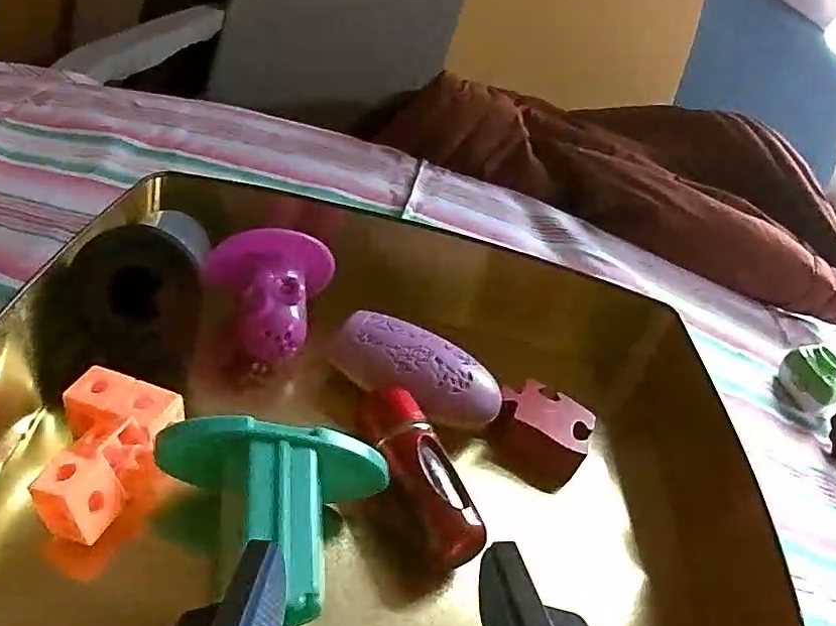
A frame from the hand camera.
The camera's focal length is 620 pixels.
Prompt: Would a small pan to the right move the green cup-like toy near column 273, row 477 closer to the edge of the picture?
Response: yes

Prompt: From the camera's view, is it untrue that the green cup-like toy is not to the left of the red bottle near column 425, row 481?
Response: yes

